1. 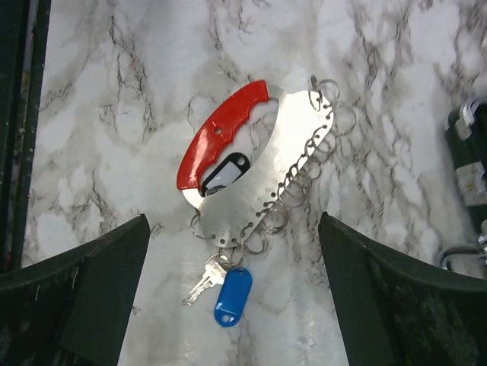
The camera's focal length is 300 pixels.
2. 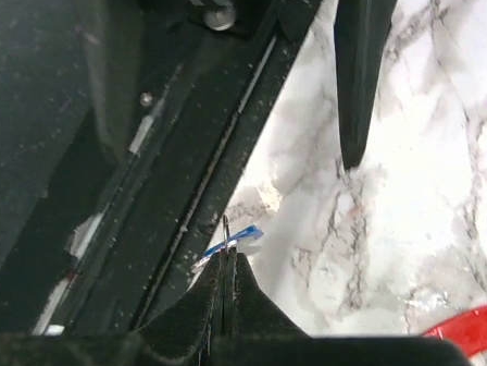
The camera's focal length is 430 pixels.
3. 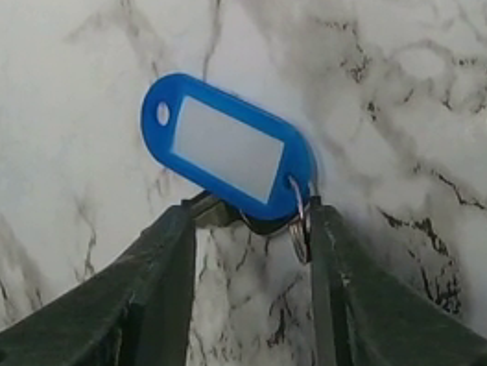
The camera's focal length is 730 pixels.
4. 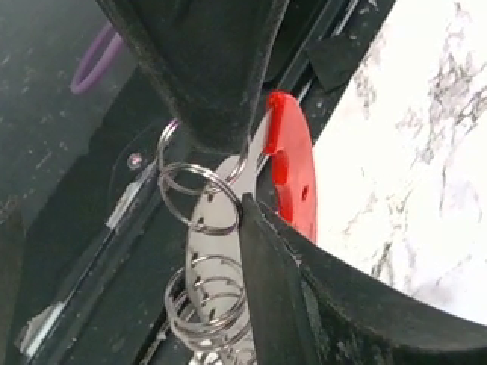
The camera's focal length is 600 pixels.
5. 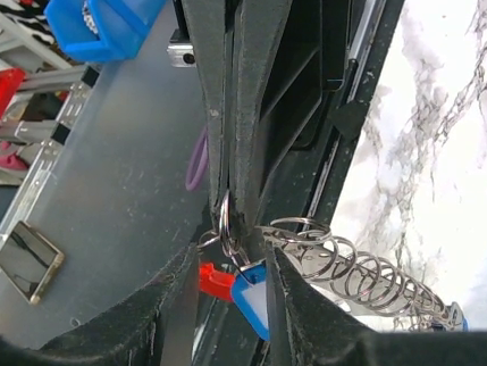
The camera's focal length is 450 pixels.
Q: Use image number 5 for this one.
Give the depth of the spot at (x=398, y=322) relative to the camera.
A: about 12.8 inches
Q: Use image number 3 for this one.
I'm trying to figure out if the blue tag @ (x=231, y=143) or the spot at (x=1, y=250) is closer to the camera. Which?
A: the blue tag @ (x=231, y=143)
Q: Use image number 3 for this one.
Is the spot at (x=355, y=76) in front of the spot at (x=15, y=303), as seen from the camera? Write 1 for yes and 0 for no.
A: 1
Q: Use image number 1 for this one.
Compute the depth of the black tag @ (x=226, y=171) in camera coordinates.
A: about 9.9 inches
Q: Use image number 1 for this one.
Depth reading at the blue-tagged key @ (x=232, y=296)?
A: about 9.4 inches
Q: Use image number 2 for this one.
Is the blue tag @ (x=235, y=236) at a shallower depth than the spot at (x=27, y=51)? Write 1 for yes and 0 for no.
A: 1
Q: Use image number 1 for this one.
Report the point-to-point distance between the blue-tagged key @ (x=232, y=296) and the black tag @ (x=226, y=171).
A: about 4.0 inches
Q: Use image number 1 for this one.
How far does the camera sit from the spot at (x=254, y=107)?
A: about 10.2 inches
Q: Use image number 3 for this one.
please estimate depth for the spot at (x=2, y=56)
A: about 8.1 inches
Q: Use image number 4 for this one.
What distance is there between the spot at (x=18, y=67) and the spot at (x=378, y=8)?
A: about 11.8 inches
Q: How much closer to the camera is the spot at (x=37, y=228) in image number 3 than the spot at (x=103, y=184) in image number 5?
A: 16.7 inches
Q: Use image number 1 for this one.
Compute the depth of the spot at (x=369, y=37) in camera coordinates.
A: about 10.1 inches
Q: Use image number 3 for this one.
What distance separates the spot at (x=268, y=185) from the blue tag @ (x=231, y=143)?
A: about 0.5 inches
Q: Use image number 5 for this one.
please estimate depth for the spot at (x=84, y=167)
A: about 27.0 inches
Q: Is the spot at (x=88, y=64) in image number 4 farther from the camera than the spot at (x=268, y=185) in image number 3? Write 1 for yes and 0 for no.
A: 1
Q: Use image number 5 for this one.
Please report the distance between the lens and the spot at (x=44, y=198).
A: about 28.3 inches
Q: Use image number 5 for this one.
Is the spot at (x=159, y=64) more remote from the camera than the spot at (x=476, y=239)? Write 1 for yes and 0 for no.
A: 1
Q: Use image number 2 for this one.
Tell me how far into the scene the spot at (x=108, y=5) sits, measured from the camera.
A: about 5.3 inches
